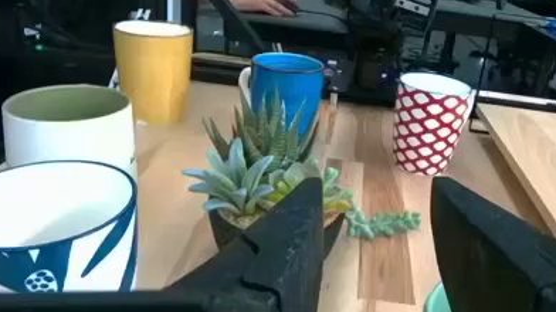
measured depth of the surface at column 71, row 58 (inches): 32.2
nearer of the surface at column 67, row 282 and the surface at column 118, row 104: surface at column 67, row 282
distance from camera to the surface at column 260, row 44 (inches): 30.1
larger camera distance the surface at column 348, row 124 or the surface at column 155, row 44: surface at column 348, row 124
the surface at column 436, row 152 depth from viewpoint (inches): 19.9
